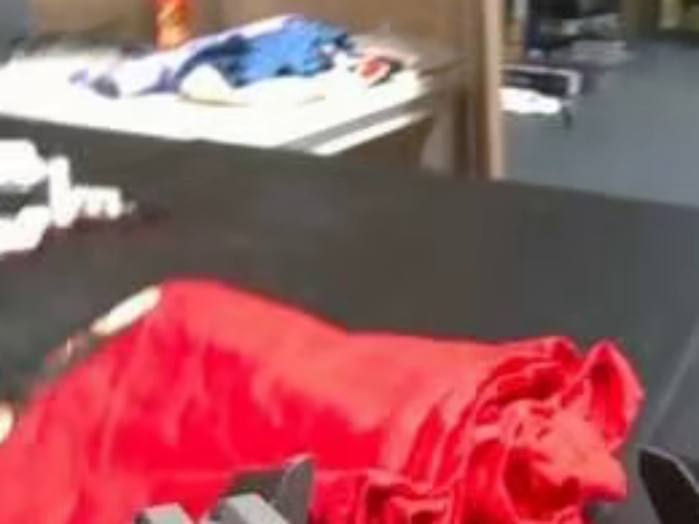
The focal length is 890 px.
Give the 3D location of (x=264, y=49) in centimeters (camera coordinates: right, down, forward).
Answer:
(-10.8, -27.9, 118.1)

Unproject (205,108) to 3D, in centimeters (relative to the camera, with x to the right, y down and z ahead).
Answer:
(-17.4, -18.8, 111.3)

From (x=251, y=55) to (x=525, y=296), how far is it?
0.74 meters

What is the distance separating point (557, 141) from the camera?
4.28 meters

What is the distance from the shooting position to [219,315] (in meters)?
0.41

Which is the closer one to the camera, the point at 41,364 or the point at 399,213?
the point at 41,364

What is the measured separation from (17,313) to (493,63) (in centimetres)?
81.9

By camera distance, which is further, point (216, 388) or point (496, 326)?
point (496, 326)

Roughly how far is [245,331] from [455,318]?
0.16 m

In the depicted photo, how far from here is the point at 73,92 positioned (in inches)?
49.01

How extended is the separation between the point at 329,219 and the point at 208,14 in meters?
1.26

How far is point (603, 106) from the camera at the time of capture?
16.479ft

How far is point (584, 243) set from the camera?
24.32 inches

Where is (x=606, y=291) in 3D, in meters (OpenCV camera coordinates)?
(0.160, 0.018, 0.537)

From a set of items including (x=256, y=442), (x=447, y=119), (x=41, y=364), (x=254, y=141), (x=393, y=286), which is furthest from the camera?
(x=447, y=119)

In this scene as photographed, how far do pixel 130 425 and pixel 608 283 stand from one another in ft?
1.03

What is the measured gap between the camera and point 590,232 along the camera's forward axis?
0.63m

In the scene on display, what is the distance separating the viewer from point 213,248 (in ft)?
2.11

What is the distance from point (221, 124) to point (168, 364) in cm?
68.1

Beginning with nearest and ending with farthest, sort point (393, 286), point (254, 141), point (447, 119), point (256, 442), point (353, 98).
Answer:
point (256, 442)
point (393, 286)
point (254, 141)
point (353, 98)
point (447, 119)

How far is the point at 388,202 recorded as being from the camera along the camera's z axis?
0.72m

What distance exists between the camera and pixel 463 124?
56.13 inches

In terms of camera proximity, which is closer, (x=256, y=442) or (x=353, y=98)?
(x=256, y=442)
